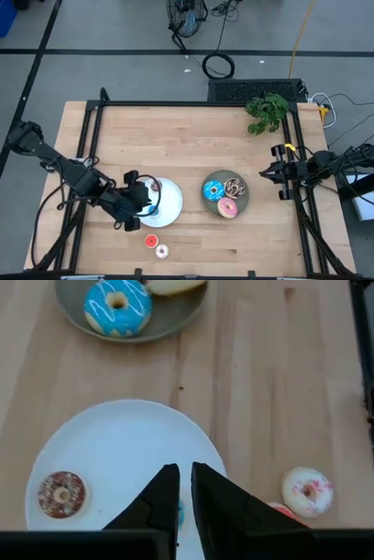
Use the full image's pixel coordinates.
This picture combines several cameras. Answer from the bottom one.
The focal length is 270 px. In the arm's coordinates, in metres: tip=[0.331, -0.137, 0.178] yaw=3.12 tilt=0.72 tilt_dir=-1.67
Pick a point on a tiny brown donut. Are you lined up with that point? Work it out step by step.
Tiny brown donut: at (61, 494)
Where the gripper would land if lowered straight down: (155, 504)
Gap right in the picture ≈ -0.093 m
Gap up in the picture ≈ 0.008 m
Picture right, in the arm's axes = (cos(yaw), sin(yaw)) = (cos(3.12), sin(3.12)) = (-1.000, 0.022)
Picture up, in the arm's axes = (-sin(yaw), cos(yaw)) = (-0.022, -1.000)
Move = gap right × picture right + gap up × picture up = -0.093 × (-1.000, 0.022) + 0.008 × (-0.022, -1.000) = (0.093, -0.010) m
New position = tip + move = (0.331, -0.137) + (0.093, -0.010) = (0.424, -0.147) m
Distance to move = √(0.093² + (-0.010)²) = 0.094 m
Lined up (within 0.02 m)? 0.094 ≥ 0.02, so no
